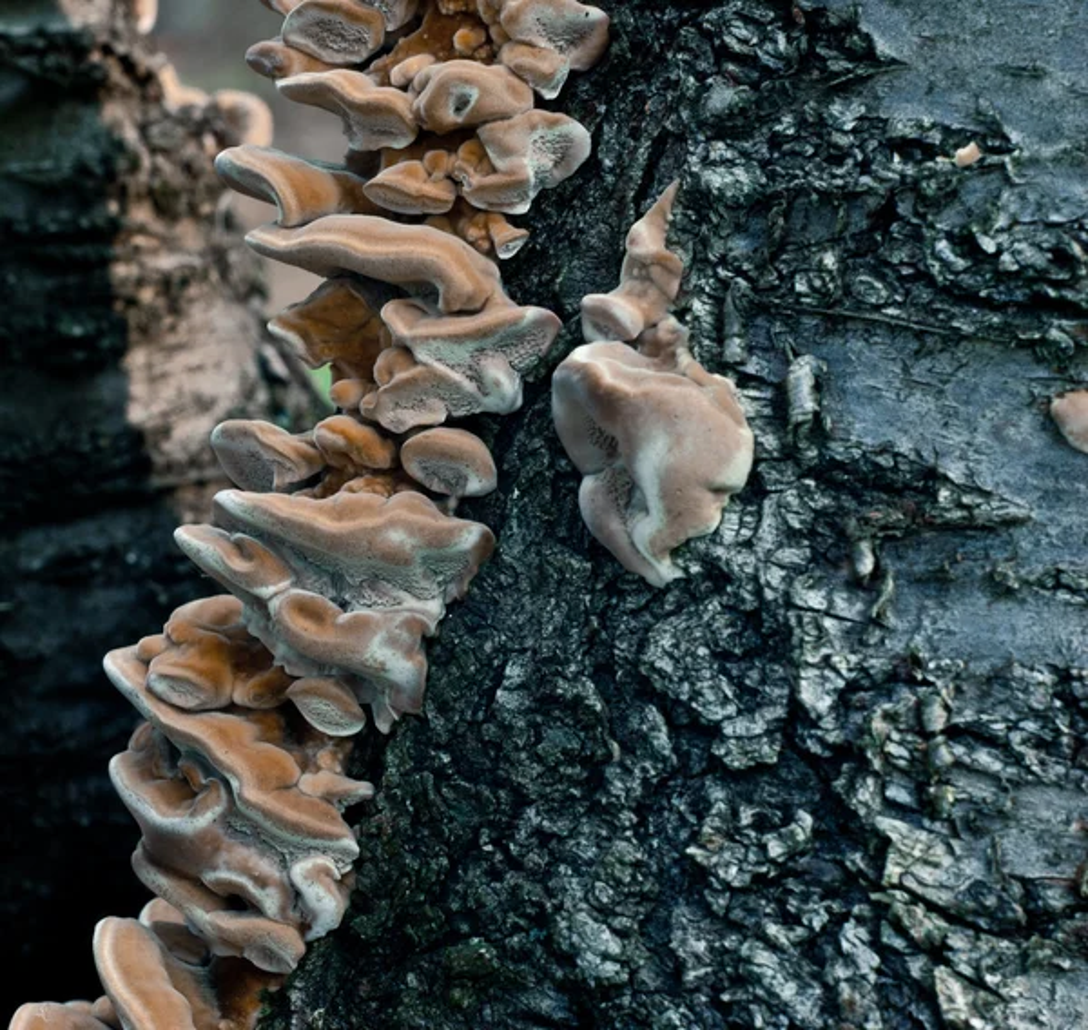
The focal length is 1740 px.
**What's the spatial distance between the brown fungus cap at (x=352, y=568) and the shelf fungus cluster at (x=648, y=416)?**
~2.9 inches

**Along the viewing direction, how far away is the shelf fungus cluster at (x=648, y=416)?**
~13.1 inches

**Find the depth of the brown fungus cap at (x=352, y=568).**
~14.4 inches

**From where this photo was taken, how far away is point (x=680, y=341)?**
~13.8 inches

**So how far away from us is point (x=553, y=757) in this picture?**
~14.1 inches

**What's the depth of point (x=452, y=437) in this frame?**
~14.4 inches

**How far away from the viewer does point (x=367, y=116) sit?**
~14.5 inches

